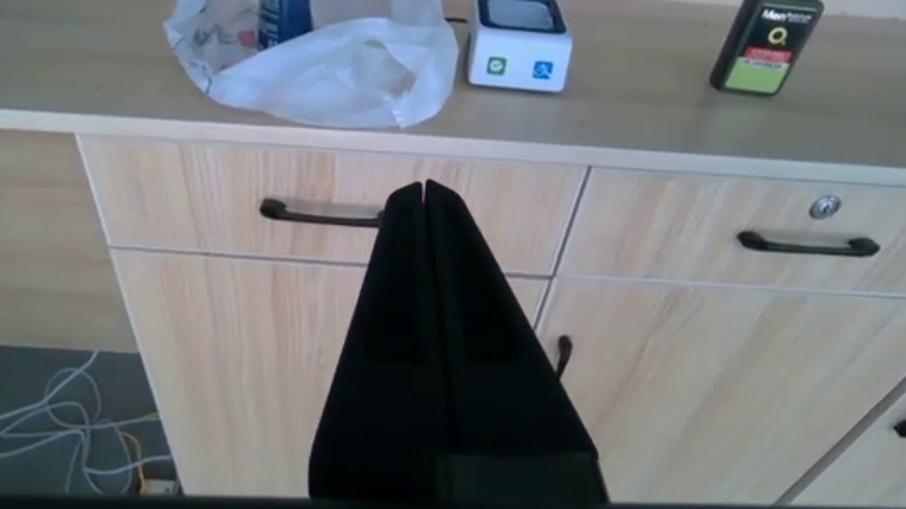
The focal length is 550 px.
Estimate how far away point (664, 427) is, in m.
0.705
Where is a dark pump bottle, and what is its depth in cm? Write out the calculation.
Position in the image: (779, 15)
Edges: (739, 8), (805, 41)
Size in the image = √((805 − 739)² + (41 − 8)²) = 74 px
Actual size ≈ 7.3 cm
Depth = focal length × actual size ÷ size in the image = 550 × 7.3 ÷ 74 = 54.3 cm
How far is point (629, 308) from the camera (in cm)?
58.9
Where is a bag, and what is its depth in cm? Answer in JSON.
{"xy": [360, 74], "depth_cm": 44.7}
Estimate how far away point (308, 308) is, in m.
0.613
